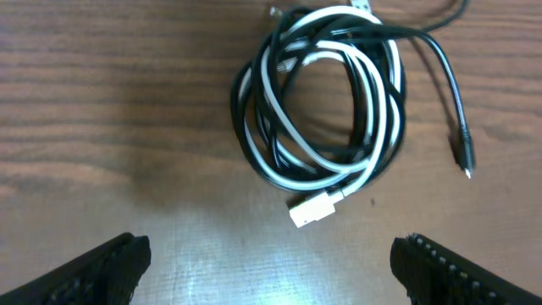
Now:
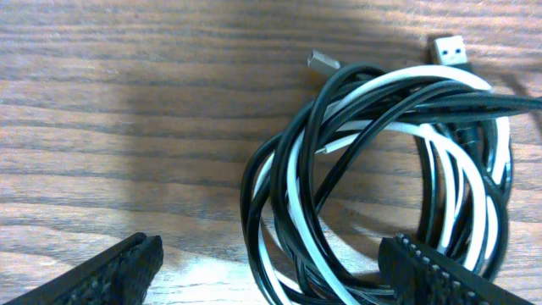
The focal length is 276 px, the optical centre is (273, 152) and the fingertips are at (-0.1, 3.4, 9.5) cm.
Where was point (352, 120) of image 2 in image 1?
[298, 45]
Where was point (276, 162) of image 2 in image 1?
[253, 70]
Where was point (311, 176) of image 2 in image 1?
[276, 75]
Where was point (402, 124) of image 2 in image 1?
[328, 42]
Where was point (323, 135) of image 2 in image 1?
[281, 51]
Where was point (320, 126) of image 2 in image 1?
[279, 44]
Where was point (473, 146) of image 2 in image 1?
[379, 63]
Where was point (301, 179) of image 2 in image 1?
[270, 76]
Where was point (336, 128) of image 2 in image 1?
[288, 46]
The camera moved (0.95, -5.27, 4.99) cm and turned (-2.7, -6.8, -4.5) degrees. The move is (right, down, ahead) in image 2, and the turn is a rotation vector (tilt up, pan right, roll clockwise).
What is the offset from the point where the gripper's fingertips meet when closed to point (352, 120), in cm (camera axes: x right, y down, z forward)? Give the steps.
Same point in image 1: (298, 45)
Lens distortion: small
Without the rotation = (298, 45) rotated by (2.7, 6.8, 4.5) degrees = (342, 31)
Disparity in y = 31 - 120 = -89 px
Pixels from centre = 31 - 152 = -121 px
Depth = (focal length × move down - pixels from centre × move ahead) / disparity = (276 × (-5.27) - (-121) × 4.99) / (-89) = (-1454.52 - (-603.79)) / (-89) = -850.73 / (-89) = 9.6 cm
Right of the camera = (x - centre x) × depth / focal length = (352 - 273) × 9.6 / 276 = 2.7 cm
Down from the camera = (y - centre y) × depth / focal length = (120 - 152) × 9.6 / 276 = -1.1 cm
Offset = (right, down, depth) - fingertips = (2.7, -1.1, 9.6) - (-0.1, 3.4, 9.5) = (2.8, -4.5, 0.1) cm
Between the fingers? no
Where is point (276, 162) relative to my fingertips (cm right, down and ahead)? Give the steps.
Same point in image 1: (253, 70)
Lens distortion: small
Without the rotation = (253, 70) rotated by (2.7, 6.8, 4.5) degrees = (293, 56)
Disparity in y = 56 - 162 = -106 px
Pixels from centre = 56 - 152 = -96 px
Depth = (focal length × move down - pixels from centre × move ahead) / disparity = (276 × (-5.27) - (-96) × 4.99) / (-106) = (-1454.52 - (-479.04)) / (-106) = -975.48 / (-106) = 9.2 cm
Right of the camera = (x - centre x) × depth / focal length = (276 - 273) × 9.2 / 276 = 0.1 cm
Down from the camera = (y - centre y) × depth / focal length = (162 - 152) × 9.2 / 276 = 0.3 cm
Offset = (right, down, depth) - fingertips = (0.1, 0.3, 9.2) - (-0.1, 3.4, 9.5) = (0.2, -3.1, -0.3) cm
Between the fingers? no
